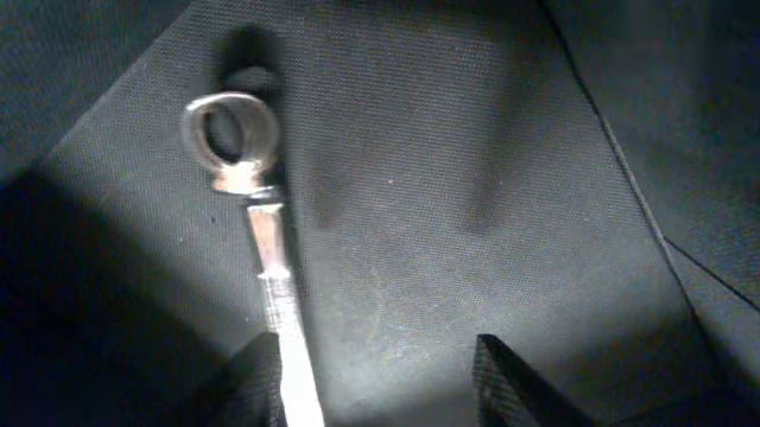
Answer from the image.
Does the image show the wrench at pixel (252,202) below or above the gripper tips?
Above
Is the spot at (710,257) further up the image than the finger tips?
Yes
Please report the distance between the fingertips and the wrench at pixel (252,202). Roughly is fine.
About 2 in
